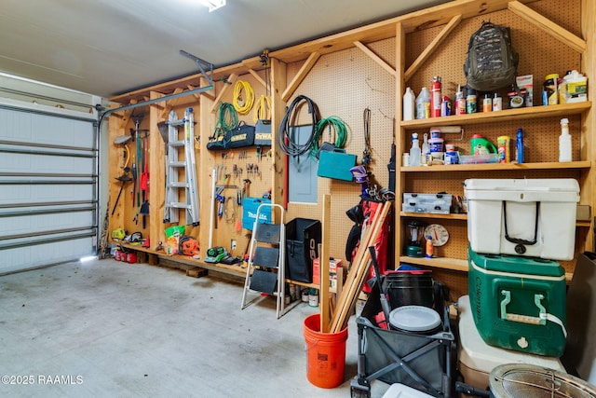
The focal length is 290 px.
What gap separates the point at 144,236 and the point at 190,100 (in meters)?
2.57

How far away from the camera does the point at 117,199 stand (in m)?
5.55

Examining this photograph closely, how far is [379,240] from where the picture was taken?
2682 mm

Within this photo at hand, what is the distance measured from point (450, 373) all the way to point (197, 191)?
386cm

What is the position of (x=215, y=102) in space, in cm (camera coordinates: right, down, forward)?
(-118, -137, 414)

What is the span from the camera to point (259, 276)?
324 cm

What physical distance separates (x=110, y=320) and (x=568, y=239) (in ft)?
11.9

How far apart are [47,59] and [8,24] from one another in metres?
0.89

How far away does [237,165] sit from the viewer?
406cm

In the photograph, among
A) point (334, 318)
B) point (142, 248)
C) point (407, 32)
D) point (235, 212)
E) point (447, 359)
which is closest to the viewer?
point (447, 359)

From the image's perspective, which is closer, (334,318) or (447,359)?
(447,359)

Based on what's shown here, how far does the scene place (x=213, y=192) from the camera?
4.16 m

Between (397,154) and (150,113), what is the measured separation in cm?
423

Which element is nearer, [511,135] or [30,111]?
[511,135]

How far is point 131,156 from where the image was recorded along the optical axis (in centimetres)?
547

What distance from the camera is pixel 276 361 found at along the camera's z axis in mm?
2191

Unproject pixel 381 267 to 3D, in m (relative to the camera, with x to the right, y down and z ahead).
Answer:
(0.78, 0.64, 2.71)

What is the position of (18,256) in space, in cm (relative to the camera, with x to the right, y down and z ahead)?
(-432, 89, 448)

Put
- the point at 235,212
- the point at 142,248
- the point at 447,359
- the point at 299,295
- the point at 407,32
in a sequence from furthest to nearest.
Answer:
the point at 142,248
the point at 235,212
the point at 299,295
the point at 407,32
the point at 447,359

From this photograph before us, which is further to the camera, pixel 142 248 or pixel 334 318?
pixel 142 248

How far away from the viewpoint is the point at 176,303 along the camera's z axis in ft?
10.7

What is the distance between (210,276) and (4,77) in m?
4.25

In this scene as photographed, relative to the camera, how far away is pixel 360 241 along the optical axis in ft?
8.74
